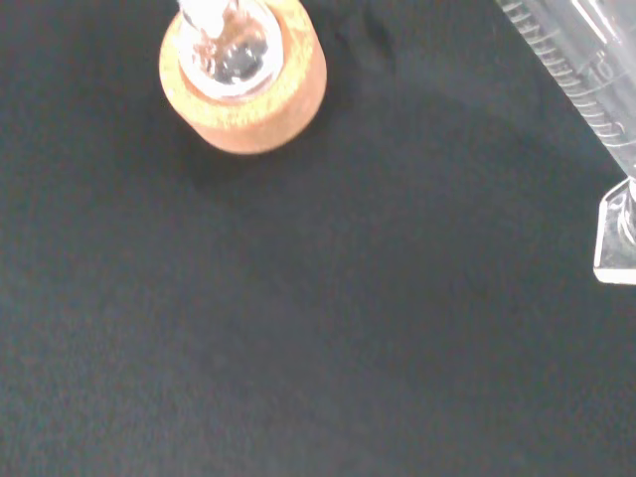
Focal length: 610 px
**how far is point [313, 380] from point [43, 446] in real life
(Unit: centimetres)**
13.8

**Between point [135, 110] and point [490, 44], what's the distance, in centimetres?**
19.1

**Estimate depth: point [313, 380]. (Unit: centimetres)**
28.1

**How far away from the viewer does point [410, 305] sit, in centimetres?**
28.0

